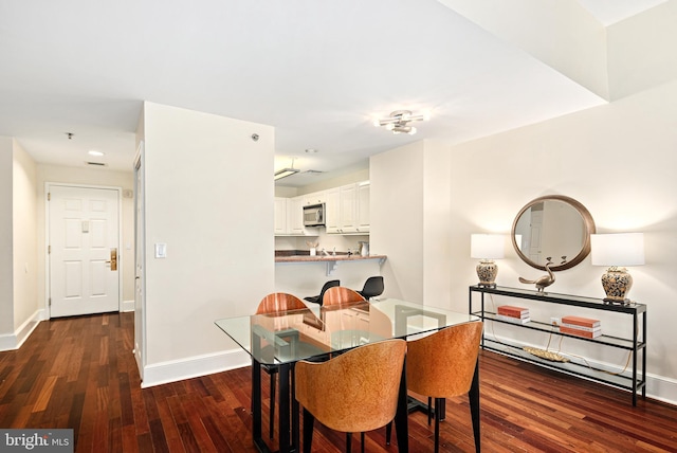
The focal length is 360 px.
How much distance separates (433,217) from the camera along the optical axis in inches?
172

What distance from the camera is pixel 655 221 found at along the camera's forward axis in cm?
285

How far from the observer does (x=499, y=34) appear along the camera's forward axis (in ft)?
7.01

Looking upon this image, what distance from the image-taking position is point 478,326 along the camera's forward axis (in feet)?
6.49

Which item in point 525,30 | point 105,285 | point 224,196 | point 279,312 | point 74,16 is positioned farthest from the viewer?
point 105,285

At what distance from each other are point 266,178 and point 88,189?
3967 mm

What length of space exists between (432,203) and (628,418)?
2.60 meters

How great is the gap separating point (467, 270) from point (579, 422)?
204cm

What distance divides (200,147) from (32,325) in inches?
157

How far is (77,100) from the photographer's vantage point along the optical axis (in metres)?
2.97

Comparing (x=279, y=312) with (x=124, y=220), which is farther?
(x=124, y=220)

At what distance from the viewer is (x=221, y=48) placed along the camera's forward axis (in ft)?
7.23

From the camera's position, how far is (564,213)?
338 centimetres

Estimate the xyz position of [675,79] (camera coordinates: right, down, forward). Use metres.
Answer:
(2.53, -1.10, 2.73)

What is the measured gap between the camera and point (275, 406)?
273cm

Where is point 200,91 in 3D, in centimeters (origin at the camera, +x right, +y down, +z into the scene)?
(-108, -106, 284)

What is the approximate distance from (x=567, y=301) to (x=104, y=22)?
3830mm

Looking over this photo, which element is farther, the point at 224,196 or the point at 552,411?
the point at 224,196

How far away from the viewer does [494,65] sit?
2441 millimetres

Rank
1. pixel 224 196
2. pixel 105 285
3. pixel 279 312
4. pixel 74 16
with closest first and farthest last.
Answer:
1. pixel 74 16
2. pixel 279 312
3. pixel 224 196
4. pixel 105 285

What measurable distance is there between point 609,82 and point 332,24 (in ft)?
8.43

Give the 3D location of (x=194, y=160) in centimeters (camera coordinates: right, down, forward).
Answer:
(-131, -60, 328)

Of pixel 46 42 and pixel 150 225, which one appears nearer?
pixel 46 42
